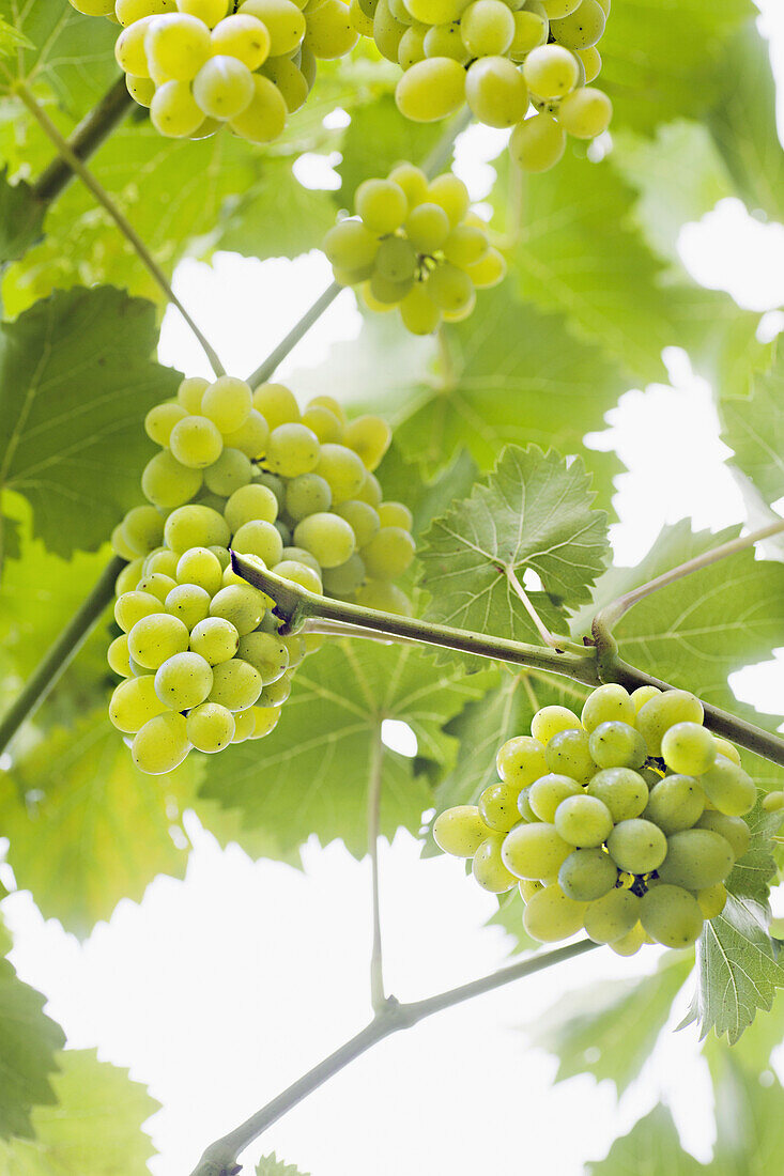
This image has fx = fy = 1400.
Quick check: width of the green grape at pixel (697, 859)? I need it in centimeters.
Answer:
Something like 1.8 cm.
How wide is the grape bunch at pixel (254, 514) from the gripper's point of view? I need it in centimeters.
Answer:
About 9.1 cm across.
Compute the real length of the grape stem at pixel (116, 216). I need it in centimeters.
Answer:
I'd put the grape stem at pixel (116, 216) at 13.2 cm.
